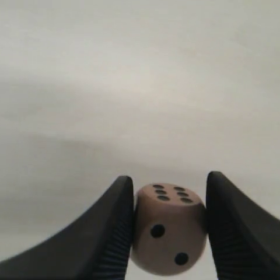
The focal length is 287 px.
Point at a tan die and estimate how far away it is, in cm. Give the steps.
Location: (169, 227)
Endpoints: (134, 227), (206, 233)
Apparent size = √((206 - 134)² + (233 - 227)²) = 72 px
True size ≈ 2.7 cm
Distance = focal length · true size / apparent size = 287 · 2.7 / 72 = 10.8 cm
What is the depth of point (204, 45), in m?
0.227
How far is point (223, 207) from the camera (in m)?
0.091
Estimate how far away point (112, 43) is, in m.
0.202
